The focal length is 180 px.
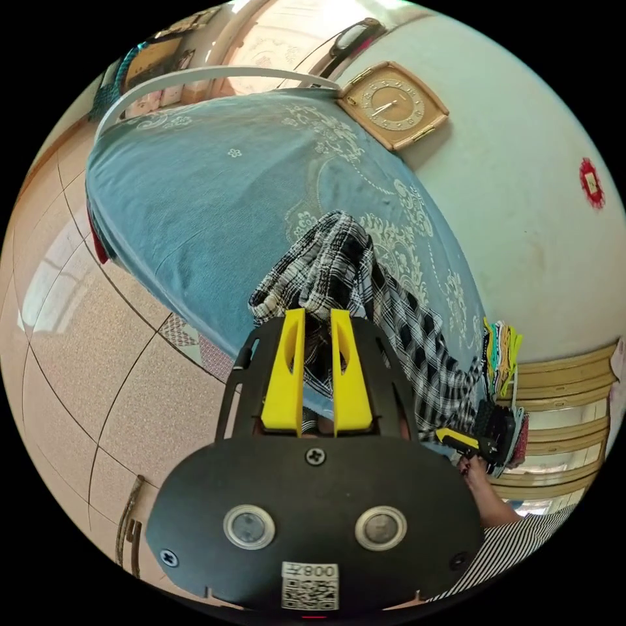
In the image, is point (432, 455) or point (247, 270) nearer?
point (432, 455)

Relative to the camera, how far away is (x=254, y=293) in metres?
0.193

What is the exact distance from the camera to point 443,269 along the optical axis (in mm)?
572

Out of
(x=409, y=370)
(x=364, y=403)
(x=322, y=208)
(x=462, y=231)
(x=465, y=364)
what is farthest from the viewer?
(x=462, y=231)

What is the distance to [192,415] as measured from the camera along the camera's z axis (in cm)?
56.9

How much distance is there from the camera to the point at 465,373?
22.27 inches

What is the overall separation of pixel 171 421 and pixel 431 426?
2.935 feet

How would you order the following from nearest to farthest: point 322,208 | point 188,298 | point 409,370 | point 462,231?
point 188,298
point 322,208
point 409,370
point 462,231

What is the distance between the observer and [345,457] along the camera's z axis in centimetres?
4.6

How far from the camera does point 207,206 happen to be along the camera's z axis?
0.598ft

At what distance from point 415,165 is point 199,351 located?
4.195 ft

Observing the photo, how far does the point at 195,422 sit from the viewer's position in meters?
0.572

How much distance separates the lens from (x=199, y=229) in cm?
17.6

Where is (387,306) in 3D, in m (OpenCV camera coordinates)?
(0.125, -0.019, 0.302)

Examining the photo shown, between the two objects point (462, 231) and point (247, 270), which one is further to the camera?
point (462, 231)

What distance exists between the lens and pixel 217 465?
0.041 metres

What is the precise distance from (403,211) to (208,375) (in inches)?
35.40

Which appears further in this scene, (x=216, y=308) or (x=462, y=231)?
(x=462, y=231)

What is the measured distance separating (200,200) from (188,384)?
0.670 m

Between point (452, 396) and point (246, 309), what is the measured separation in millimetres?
656

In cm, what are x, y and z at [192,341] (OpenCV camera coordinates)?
(-47.5, 9.3, 61.3)

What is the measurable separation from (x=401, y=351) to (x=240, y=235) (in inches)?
13.06

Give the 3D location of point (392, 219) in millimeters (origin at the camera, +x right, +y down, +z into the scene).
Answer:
(209, -261, 424)
